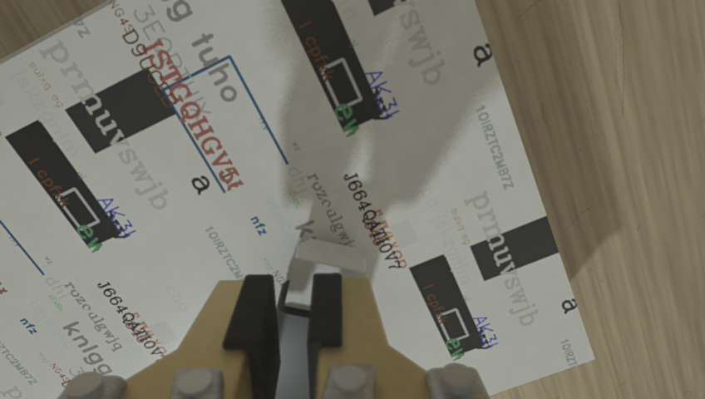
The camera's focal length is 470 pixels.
* **sideways offset of the book seen at (263, 165) from fingertips:** Left: 0.008 metres.
* **sideways offset of the point at (113, 301) from fingertips:** Left: 0.050 metres.
* **sideways offset of the point at (13, 288) from fingertips:** Left: 0.075 metres.
* **sideways offset of the point at (79, 194) from fingertips:** Left: 0.053 metres.
* **depth of the book seen at (263, 165):** 0.109 metres.
